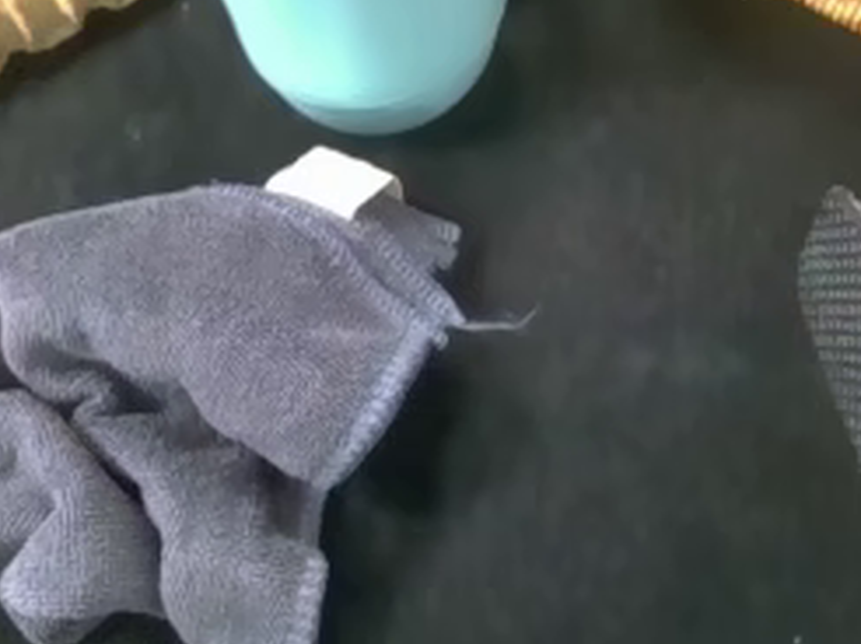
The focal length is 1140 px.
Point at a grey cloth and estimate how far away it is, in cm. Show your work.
Location: (208, 330)
Opposite edges: (140, 612), (244, 191)
Size in the image = √((244 − 140)² + (612 − 191)²) = 434 px
True size ≈ 9.7 cm
Distance = focal length × true size ÷ size in the image = 1140 × 9.7 ÷ 434 = 25.5 cm
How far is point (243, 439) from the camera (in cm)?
24.9
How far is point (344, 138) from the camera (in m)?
0.320
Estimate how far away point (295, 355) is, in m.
0.243
